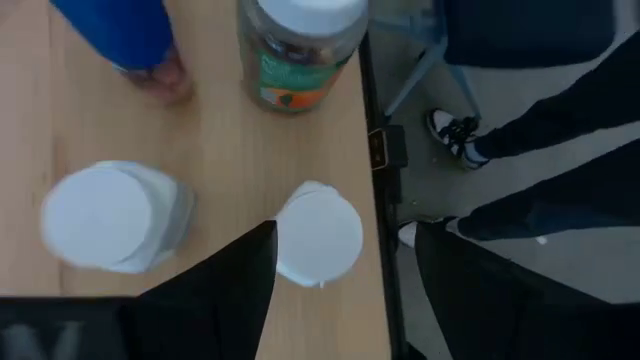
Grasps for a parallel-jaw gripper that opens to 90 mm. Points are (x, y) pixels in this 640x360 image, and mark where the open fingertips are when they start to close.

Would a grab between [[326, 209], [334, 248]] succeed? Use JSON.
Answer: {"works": false, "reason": "too_narrow"}

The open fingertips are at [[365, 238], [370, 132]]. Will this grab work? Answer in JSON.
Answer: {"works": false, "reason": "slips"}

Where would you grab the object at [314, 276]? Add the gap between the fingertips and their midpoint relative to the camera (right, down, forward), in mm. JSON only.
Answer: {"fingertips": [[249, 252], [366, 216]], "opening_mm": 65, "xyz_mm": [-6, 27, 171]}

